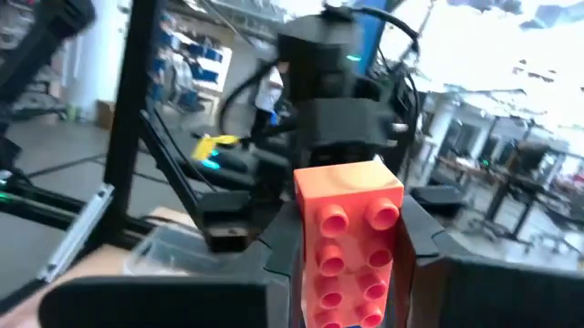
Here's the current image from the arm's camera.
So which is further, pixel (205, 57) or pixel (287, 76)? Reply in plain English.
That would be pixel (205, 57).
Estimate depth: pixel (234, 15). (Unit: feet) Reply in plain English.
Depth: 15.6 feet.
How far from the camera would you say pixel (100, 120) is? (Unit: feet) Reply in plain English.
Looks like 11.1 feet.
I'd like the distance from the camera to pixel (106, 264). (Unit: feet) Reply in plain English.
1.5 feet.
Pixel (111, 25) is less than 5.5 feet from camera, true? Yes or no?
no
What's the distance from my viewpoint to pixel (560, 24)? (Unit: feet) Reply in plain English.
About 14.0 feet from the camera.
